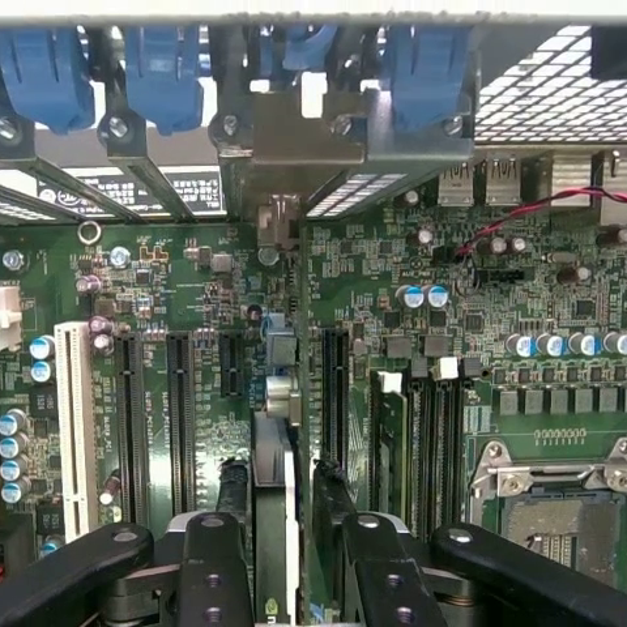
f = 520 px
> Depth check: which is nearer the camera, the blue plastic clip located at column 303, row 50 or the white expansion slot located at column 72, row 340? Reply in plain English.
Pretty sure it's the blue plastic clip.
